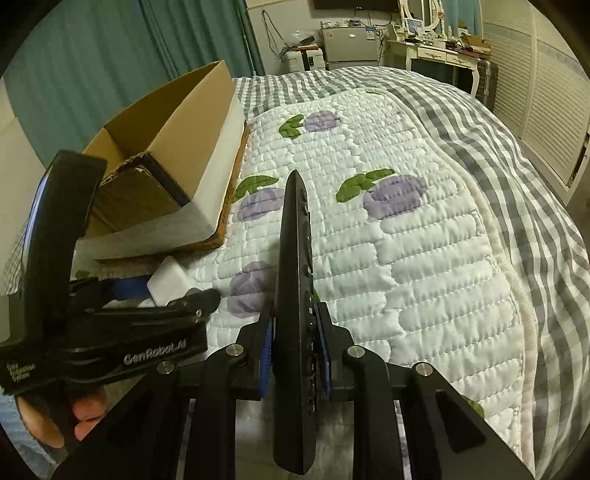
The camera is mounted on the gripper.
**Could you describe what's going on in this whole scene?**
A black gripper holds a long, thin black object upright over a bed in a bedroom. An open box sits on the bedding to the left, with a teal curtain behind it. At the far end of the room are a white vanity table with a mirror and some cabinets.

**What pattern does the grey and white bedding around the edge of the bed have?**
A gingham check

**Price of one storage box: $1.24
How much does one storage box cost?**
$1.24

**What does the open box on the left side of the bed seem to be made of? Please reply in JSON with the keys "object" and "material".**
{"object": "open box", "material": "cardboard"}

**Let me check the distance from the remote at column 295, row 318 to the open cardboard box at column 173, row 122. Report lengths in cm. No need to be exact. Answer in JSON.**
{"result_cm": 14}

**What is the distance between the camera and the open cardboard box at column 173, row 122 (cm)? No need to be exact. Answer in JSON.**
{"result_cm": 12}

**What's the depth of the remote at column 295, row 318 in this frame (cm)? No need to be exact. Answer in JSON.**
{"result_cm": 9}

